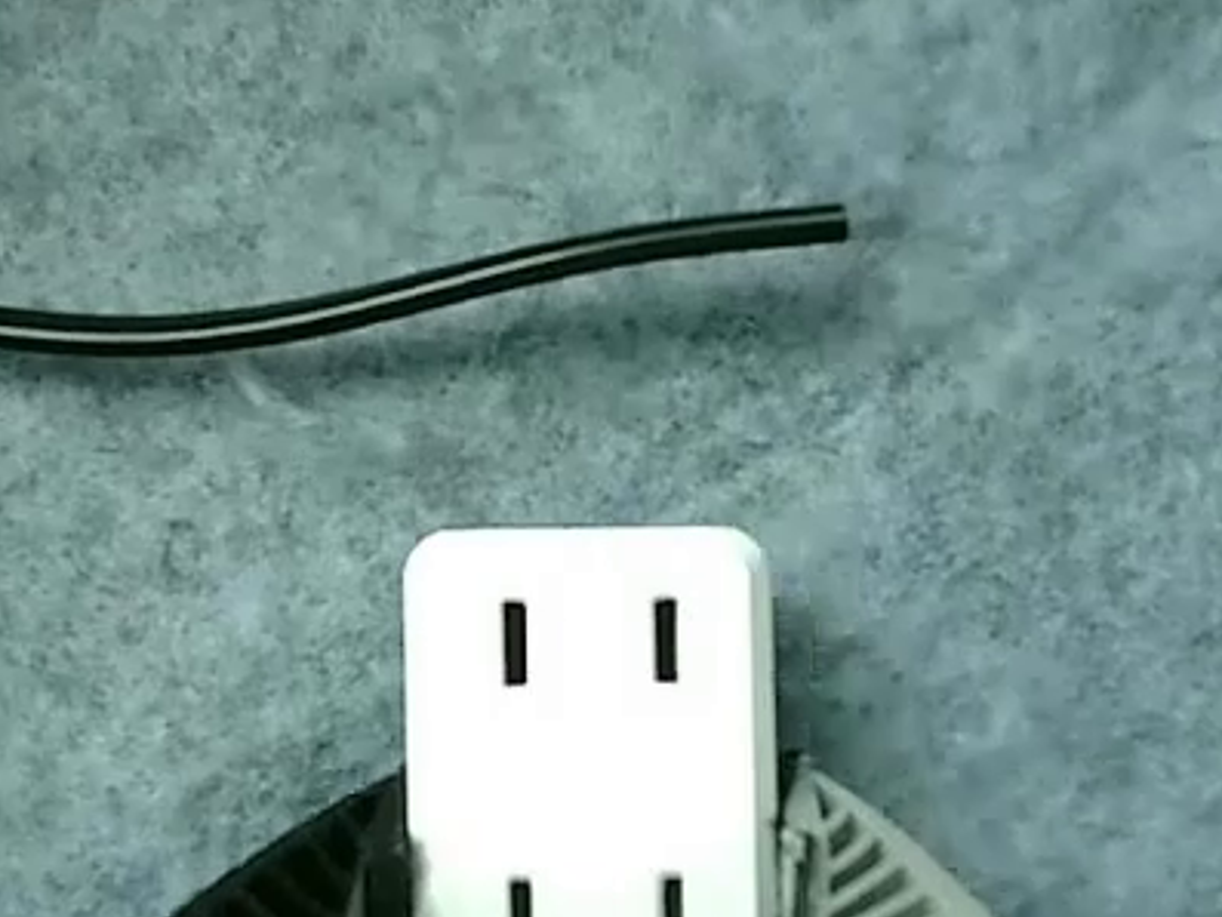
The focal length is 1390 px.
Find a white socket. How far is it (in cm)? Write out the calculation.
Pixel: (586, 696)
Edge pixels: (414, 866), (777, 866)
Size in the image = 777 - 414 = 363 px
Actual size ~ 3.0 cm
Depth = focal length * actual size / size in the image = 1390 * 3.0 / 363 = 11.5 cm
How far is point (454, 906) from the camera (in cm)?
11.6
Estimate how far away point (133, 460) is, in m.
0.14
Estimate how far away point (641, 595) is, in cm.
11.4
